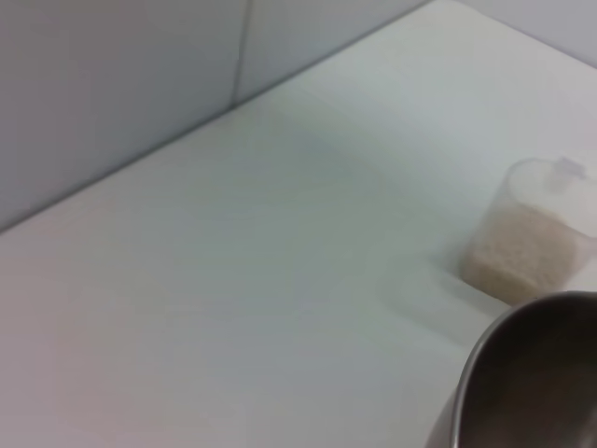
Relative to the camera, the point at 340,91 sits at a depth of 509 mm.
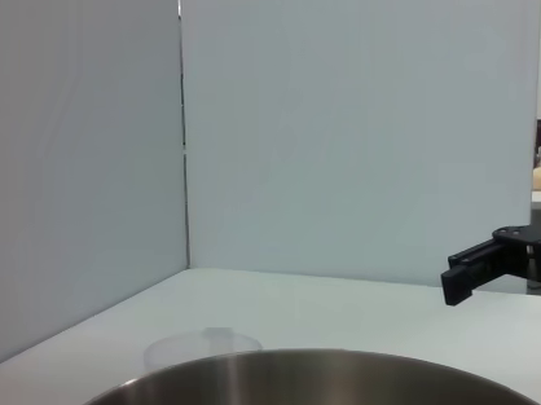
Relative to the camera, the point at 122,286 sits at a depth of 827 mm.
